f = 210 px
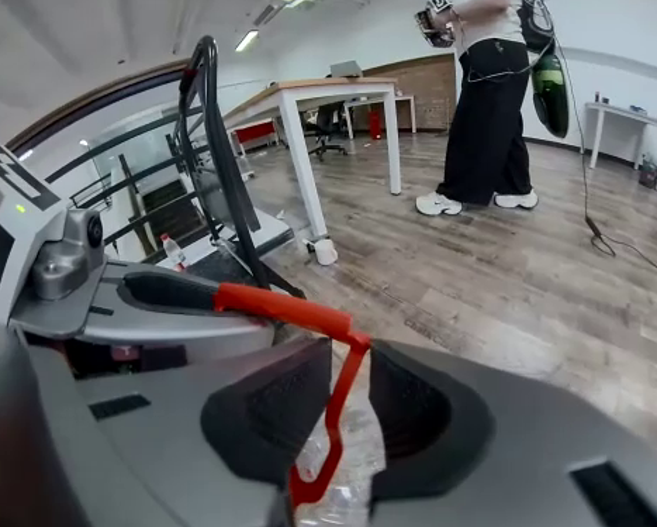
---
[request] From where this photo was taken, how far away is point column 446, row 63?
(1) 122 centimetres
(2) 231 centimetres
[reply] (2) 231 centimetres
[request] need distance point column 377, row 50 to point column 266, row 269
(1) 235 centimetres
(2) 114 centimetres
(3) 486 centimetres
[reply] (3) 486 centimetres
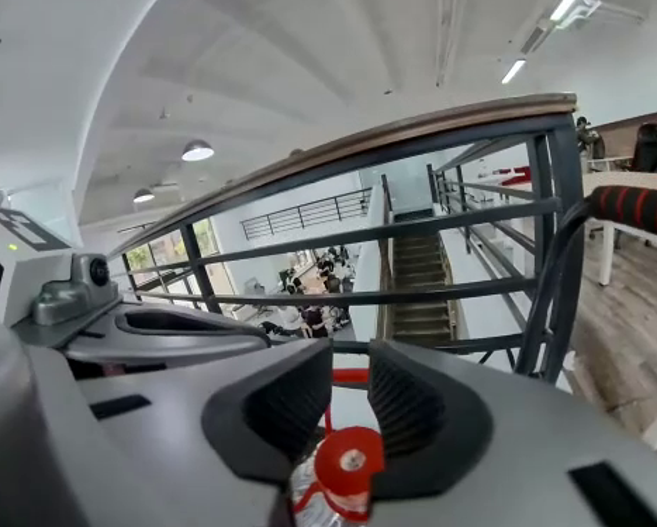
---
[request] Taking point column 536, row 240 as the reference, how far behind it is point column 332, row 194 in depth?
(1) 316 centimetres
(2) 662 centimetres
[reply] (2) 662 centimetres
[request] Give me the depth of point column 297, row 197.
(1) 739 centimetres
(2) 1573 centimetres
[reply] (1) 739 centimetres
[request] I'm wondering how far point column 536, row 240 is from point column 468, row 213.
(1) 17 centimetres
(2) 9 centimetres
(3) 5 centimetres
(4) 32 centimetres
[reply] (4) 32 centimetres
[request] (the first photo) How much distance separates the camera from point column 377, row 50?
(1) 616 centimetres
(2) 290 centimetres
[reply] (2) 290 centimetres
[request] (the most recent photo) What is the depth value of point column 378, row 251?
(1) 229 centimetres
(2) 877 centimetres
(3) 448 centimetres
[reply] (3) 448 centimetres
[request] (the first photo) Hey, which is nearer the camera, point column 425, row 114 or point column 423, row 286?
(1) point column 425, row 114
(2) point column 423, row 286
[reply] (2) point column 423, row 286
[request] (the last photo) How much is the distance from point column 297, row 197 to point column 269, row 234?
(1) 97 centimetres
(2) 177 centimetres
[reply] (2) 177 centimetres
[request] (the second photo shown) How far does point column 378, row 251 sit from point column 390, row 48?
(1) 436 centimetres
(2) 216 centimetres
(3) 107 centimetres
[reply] (1) 436 centimetres
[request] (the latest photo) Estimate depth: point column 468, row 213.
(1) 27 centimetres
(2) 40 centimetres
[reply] (2) 40 centimetres
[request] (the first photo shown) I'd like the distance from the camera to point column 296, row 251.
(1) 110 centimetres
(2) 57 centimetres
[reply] (1) 110 centimetres
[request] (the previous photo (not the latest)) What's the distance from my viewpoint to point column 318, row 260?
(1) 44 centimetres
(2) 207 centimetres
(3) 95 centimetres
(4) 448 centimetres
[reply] (3) 95 centimetres
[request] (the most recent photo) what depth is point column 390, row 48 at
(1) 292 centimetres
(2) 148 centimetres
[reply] (1) 292 centimetres
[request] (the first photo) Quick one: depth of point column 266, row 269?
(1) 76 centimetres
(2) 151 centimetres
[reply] (1) 76 centimetres
